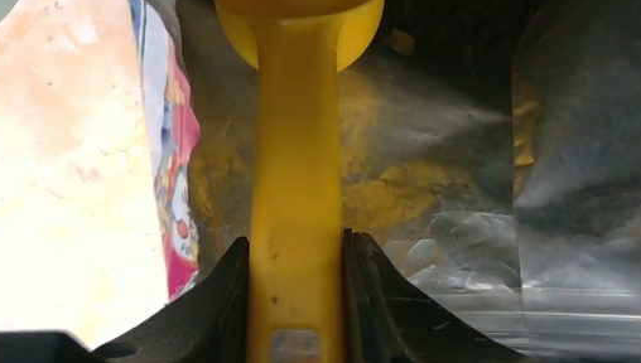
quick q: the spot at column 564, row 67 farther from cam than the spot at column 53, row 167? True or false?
false

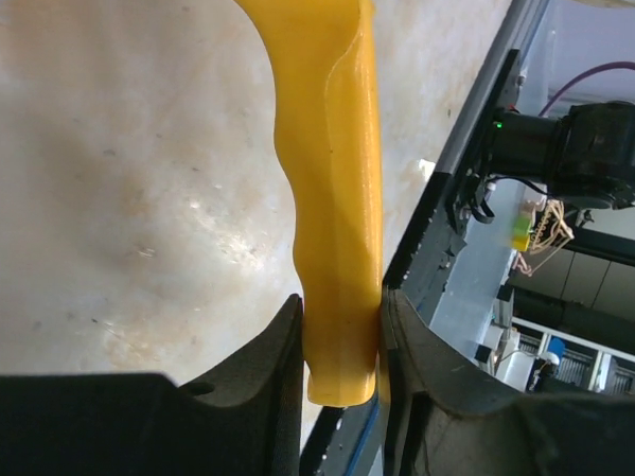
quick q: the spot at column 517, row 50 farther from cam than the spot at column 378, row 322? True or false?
true

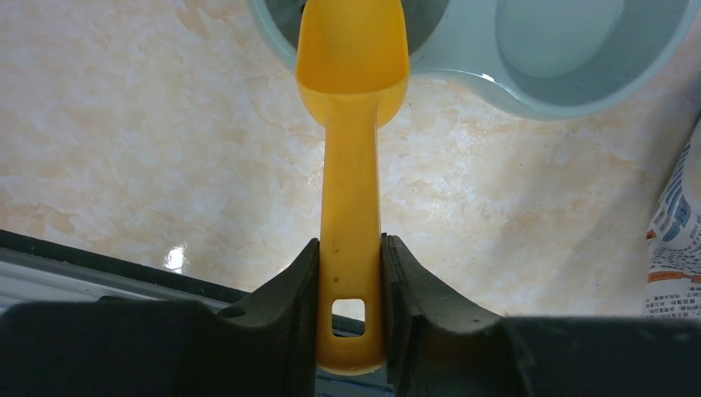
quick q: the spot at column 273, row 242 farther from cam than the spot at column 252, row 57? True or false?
true

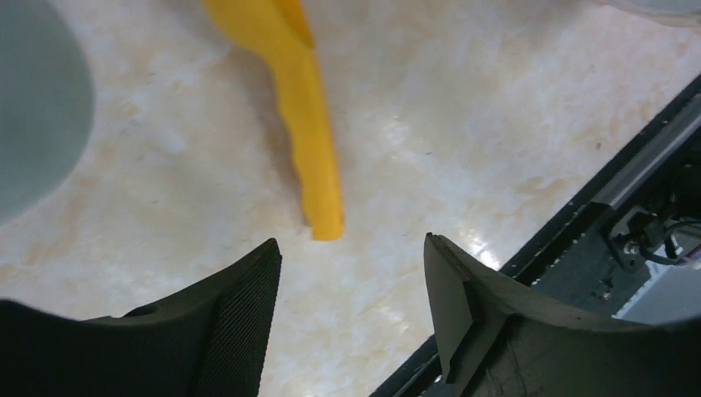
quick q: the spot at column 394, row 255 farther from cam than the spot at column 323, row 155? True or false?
true

